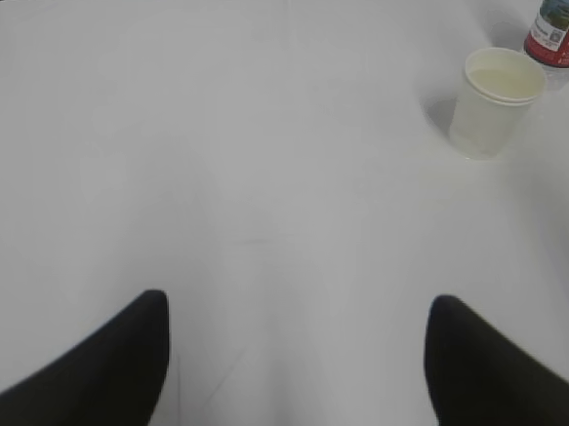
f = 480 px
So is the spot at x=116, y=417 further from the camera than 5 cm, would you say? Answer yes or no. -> yes
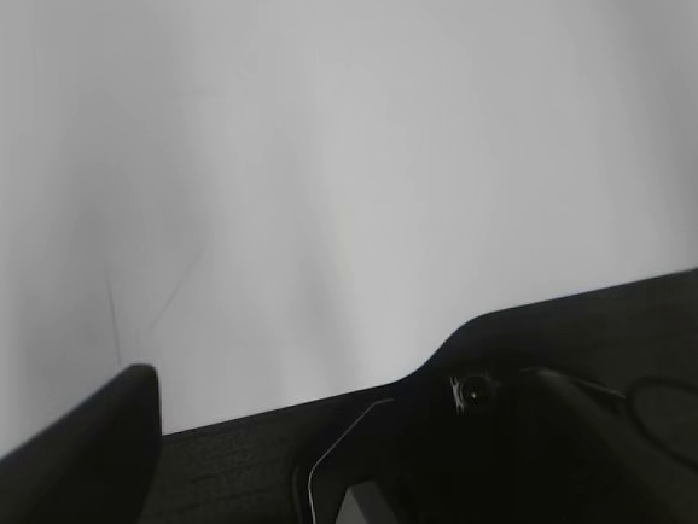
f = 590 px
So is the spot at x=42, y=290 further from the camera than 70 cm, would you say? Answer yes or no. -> no
